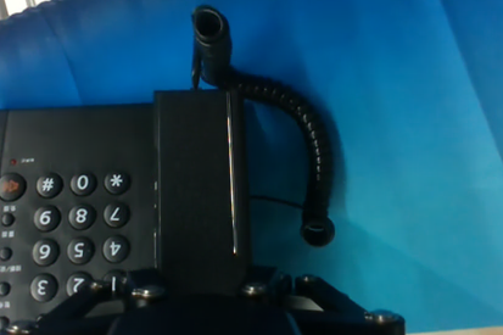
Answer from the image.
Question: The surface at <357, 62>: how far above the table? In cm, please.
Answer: Measured up from the table, the surface at <357, 62> is at 0.0 centimeters.

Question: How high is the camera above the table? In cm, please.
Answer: The lens's height over the table is 31.9 centimeters.

